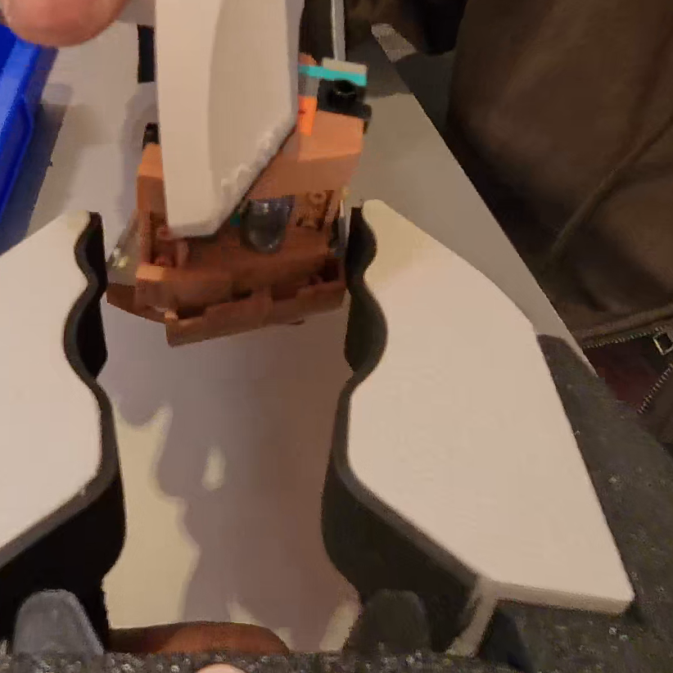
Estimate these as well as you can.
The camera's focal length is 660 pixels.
The lego model located at x=232, y=264: more than 20 centimetres from the lens or not? -> No.
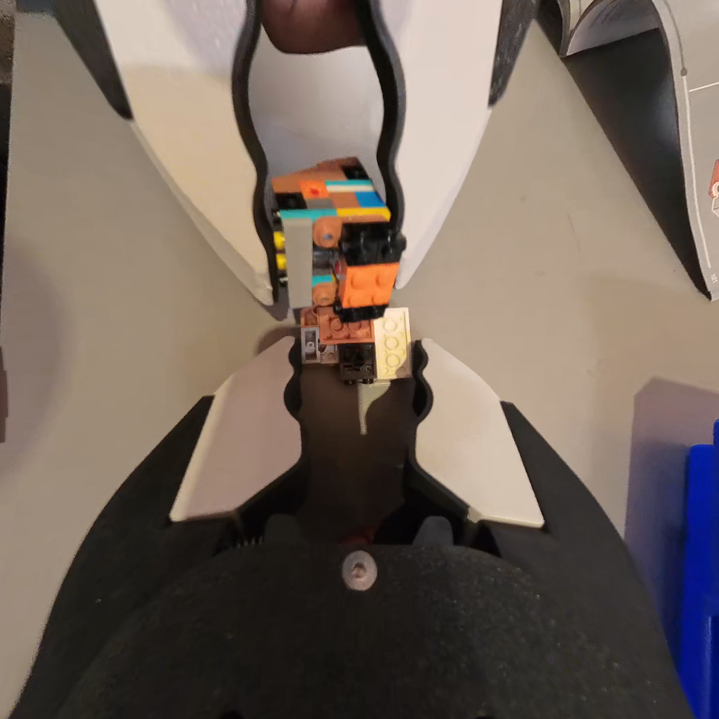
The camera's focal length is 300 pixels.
The black brick located at x=356, y=361: more than 20 centimetres from the lens or not? -> No.
